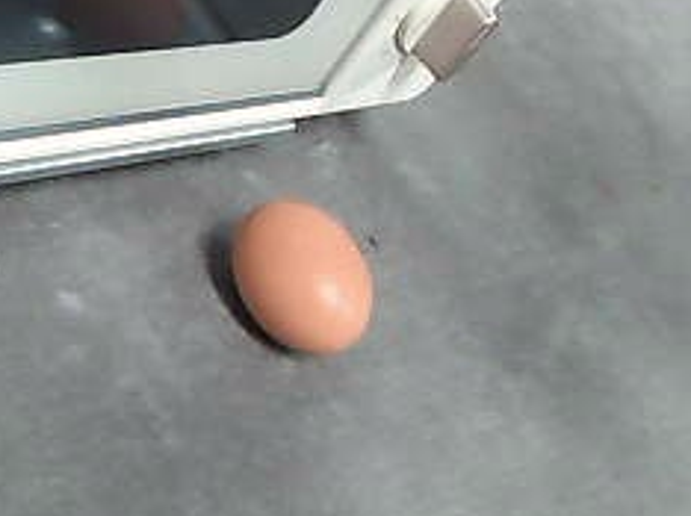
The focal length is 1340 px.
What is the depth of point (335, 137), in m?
0.56
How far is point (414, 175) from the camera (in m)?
0.56
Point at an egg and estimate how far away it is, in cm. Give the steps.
Position in the image: (299, 269)
Edge pixels: (265, 204), (339, 352)
Size in pixels = √((339 - 265)² + (352 - 204)²) = 165 px
Actual size ≈ 5.7 cm
Depth = focal length · actual size / size in pixels = 1340 · 5.7 / 165 = 46.3 cm
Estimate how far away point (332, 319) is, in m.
0.45
